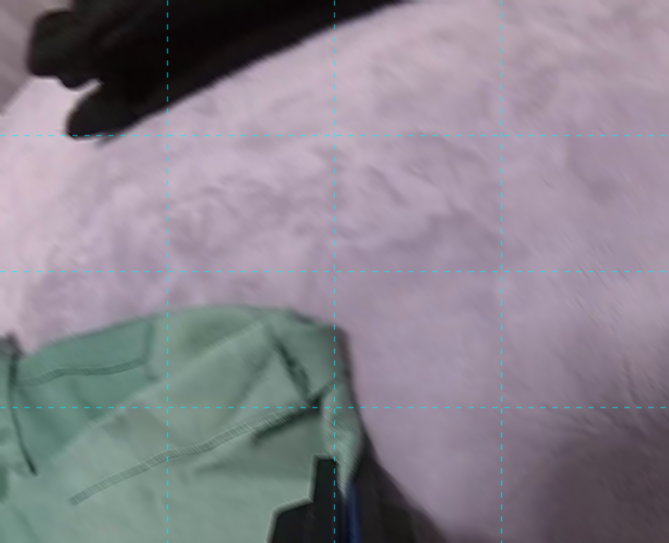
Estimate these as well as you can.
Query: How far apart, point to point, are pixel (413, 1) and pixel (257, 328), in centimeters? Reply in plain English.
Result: The straight-line distance between pixel (413, 1) and pixel (257, 328) is 18.4 cm.
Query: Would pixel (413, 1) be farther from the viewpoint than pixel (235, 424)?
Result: Yep
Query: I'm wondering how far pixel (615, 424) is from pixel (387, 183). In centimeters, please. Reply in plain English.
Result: The Euclidean distance from pixel (387, 183) to pixel (615, 424) measures 9.9 cm.
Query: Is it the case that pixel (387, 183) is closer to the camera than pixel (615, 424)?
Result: Nope
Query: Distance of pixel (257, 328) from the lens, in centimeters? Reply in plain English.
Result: The distance between the lens and pixel (257, 328) is 12.0 cm.
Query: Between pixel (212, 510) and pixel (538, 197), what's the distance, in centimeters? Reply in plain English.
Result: As the crow flies, pixel (212, 510) to pixel (538, 197) is 13.4 cm.
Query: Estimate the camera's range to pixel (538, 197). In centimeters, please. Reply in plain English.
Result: The distance between the lens and pixel (538, 197) is 11.4 cm.
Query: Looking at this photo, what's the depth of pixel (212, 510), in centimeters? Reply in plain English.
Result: Pixel (212, 510) appears at a camera distance of 11.3 cm.
